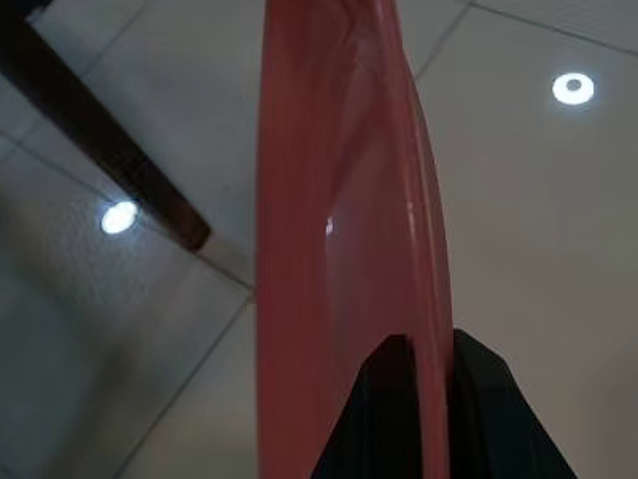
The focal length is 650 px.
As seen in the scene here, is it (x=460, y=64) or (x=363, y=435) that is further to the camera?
(x=460, y=64)

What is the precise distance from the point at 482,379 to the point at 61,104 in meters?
0.72

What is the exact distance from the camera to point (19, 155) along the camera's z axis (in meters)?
1.09

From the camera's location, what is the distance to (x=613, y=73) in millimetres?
865

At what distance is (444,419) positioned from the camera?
2.92 inches

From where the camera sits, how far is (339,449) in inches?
2.97

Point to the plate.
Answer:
(334,214)

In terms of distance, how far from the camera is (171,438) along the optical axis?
816mm

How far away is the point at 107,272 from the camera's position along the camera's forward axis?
939mm

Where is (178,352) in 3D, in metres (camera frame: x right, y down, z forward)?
(-0.184, 0.149, 0.859)

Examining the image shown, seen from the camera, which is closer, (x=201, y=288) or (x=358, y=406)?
(x=358, y=406)

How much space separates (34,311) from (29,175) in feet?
0.79

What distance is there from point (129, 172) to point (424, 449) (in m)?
0.80

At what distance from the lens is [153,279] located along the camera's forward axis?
914 millimetres

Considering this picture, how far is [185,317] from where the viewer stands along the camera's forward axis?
2.876 feet

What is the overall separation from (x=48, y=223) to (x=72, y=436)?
0.33 m

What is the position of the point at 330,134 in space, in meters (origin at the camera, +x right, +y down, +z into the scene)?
(0.003, -0.026, 0.166)
